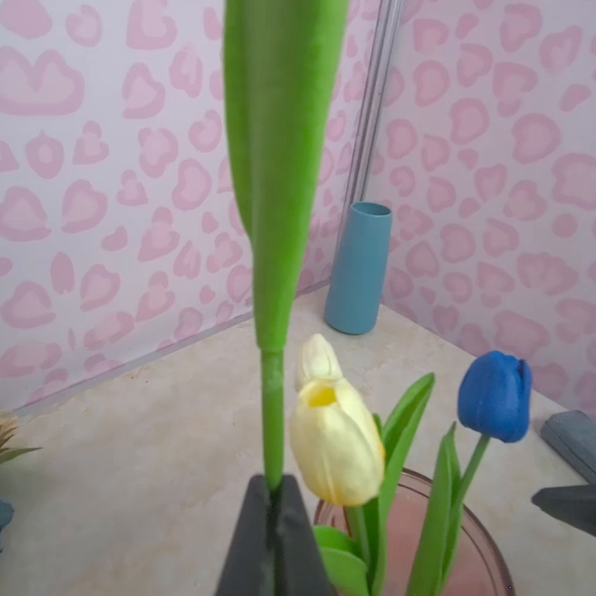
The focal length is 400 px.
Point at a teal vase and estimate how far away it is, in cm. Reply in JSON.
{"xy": [363, 253], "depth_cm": 67.5}
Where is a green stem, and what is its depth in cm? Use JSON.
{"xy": [271, 357], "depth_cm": 8.3}
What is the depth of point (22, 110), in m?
0.430
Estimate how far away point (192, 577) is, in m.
0.378
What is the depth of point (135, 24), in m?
0.476
